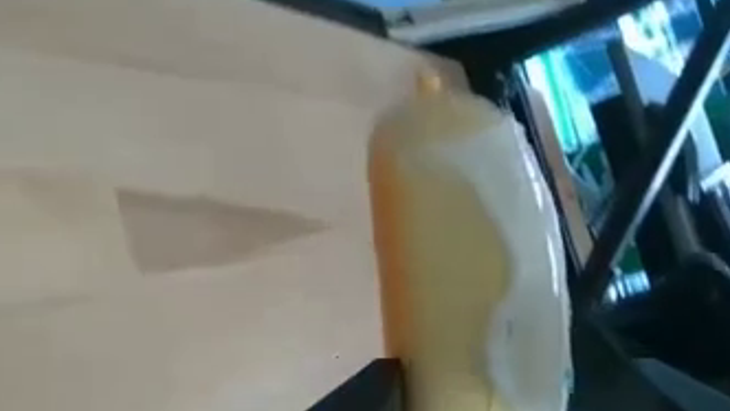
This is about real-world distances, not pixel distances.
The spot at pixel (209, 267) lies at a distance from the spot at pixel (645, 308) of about 0.173 m.
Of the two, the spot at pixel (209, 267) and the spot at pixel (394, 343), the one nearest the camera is the spot at pixel (394, 343).
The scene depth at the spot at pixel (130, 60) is 0.292 m.
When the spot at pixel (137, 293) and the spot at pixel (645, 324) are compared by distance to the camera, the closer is the spot at pixel (645, 324).
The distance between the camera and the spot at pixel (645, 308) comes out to 0.174 m.
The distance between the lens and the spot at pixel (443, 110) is 0.103 m.
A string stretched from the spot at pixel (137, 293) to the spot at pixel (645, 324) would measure 0.171 m.
